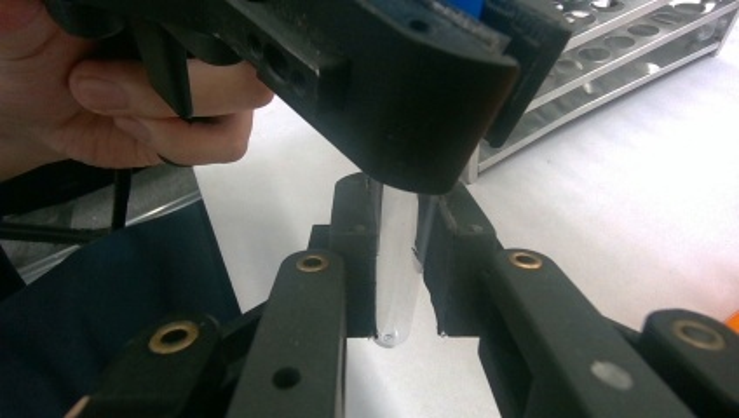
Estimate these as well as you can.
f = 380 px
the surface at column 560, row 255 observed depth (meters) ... 0.200
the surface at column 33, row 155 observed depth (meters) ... 0.164
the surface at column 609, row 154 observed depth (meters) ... 0.243
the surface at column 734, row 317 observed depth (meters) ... 0.159
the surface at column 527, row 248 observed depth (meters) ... 0.207
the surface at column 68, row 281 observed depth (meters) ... 0.278
